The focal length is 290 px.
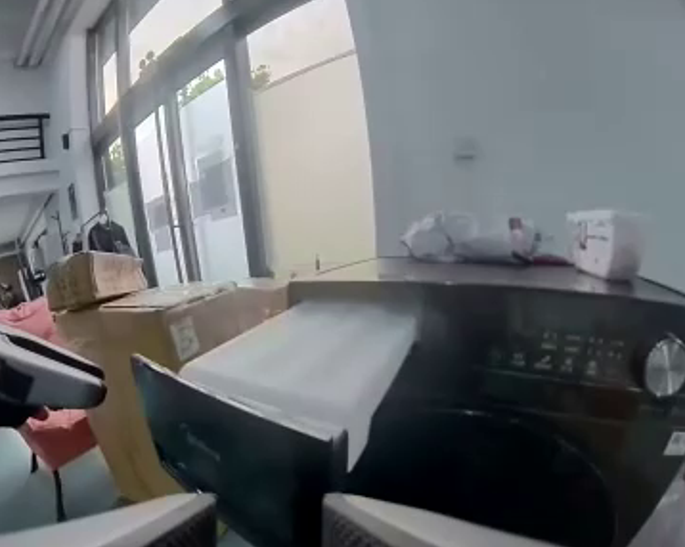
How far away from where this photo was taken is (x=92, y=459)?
31.52 inches

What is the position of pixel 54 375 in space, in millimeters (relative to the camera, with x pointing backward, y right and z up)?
(-124, -192, -59)

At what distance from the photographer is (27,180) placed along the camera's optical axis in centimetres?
269.9

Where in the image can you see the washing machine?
[574,394]

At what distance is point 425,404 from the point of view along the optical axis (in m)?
0.340

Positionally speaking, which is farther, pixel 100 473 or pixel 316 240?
pixel 316 240

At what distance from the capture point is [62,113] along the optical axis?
275.4 cm

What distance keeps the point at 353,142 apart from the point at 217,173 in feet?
3.574

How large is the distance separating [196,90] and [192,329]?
2353mm

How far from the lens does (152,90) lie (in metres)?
2.280

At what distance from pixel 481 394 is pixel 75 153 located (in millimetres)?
4584

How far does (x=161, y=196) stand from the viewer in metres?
2.407

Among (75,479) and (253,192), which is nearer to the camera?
(75,479)

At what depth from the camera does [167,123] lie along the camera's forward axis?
2224 mm

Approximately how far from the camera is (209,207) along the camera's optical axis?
7.144 feet

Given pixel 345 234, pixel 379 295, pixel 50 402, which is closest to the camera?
pixel 50 402

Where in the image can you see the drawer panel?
(232,450)

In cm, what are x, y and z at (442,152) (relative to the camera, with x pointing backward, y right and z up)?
(-116.4, 40.0, 48.1)

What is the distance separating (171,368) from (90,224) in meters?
3.084
